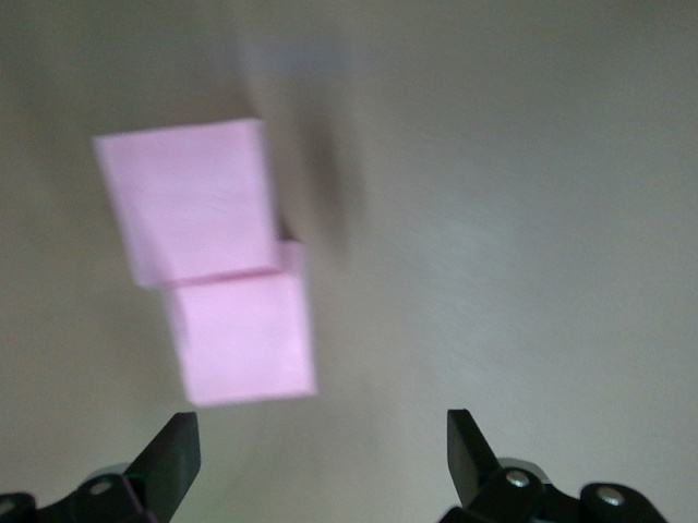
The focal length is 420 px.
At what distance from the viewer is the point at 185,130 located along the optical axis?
0.534 ft

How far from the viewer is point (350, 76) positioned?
0.213 metres

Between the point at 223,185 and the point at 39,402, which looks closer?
the point at 223,185

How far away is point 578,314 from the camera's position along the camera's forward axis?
0.260 metres

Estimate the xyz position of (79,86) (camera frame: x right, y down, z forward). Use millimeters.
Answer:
(-136, -88, 208)

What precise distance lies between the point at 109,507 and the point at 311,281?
0.533 ft

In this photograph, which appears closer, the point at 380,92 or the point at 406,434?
the point at 380,92

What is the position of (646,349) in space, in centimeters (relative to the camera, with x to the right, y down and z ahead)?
(19.0, 5.6, 26.9)

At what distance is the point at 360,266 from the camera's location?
0.246m

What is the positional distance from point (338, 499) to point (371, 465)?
0.038 m

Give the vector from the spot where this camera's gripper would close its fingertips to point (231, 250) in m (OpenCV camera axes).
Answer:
(-0.040, -0.065, 0.016)

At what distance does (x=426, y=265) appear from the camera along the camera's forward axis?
246mm

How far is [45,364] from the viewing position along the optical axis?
10.16 inches

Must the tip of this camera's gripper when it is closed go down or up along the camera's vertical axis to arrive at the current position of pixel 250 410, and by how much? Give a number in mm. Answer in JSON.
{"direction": "down", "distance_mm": 36}

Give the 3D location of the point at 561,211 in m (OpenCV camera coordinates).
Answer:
(0.119, -0.029, 0.239)

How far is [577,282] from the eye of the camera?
0.830 ft

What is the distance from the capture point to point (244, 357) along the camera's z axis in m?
0.215

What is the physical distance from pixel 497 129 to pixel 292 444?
23.4 centimetres

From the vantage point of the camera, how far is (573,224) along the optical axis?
241 millimetres

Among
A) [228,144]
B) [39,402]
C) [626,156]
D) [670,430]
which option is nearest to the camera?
[228,144]

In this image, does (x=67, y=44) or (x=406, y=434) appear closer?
(x=67, y=44)

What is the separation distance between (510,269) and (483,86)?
0.340ft

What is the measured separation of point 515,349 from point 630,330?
7.4 cm

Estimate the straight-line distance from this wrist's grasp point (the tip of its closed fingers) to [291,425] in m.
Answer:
0.128

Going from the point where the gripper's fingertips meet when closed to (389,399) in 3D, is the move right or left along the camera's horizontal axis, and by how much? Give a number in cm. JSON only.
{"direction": "right", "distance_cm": 3.6}

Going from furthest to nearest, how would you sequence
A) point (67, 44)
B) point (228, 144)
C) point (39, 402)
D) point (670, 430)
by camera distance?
1. point (670, 430)
2. point (39, 402)
3. point (67, 44)
4. point (228, 144)

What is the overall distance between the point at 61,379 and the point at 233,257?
0.562 ft
